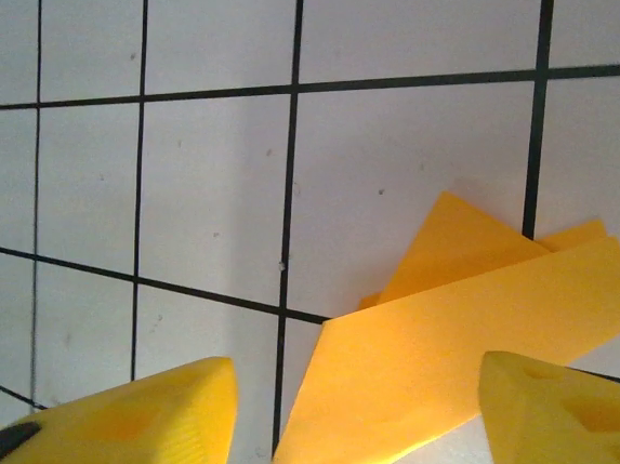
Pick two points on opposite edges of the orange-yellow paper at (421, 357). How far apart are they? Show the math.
Real span ≈ 14.5 cm
Endpoints: (284, 435), (619, 246)
Span in the image = √((619 - 284)² + (435 - 246)²) = 385 px
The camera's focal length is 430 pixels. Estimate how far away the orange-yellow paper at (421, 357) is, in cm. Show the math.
Depth = focal length · real span / span in the image = 430 · 14.5 / 385 = 16.2 cm
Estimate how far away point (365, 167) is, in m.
0.174
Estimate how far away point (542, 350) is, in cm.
14.2
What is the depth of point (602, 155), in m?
0.137
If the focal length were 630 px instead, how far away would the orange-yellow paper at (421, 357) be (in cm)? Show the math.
Depth = focal length · real span / span in the image = 630 · 14.5 / 385 = 23.7 cm
